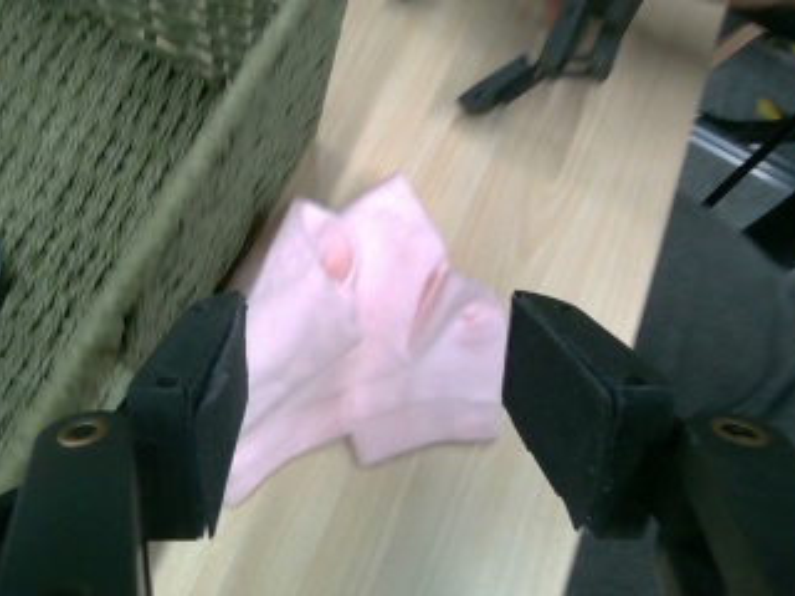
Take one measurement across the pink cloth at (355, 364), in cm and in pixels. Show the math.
Physical size ≈ 12.0 cm
Opposite edges: (315, 204), (379, 459)
Size in the image = sqrt((379 - 315)^2 + (459 - 204)^2) = 263 px
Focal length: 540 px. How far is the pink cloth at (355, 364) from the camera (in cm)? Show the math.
Distance = focal length * physical size / size in the image = 540 * 12.0 / 263 = 24.6 cm
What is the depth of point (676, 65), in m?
0.345
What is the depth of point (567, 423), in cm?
8.1
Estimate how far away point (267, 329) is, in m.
0.240
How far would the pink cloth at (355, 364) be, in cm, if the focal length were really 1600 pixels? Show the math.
Distance = focal length * physical size / size in the image = 1600 * 12.0 / 263 = 73.0 cm
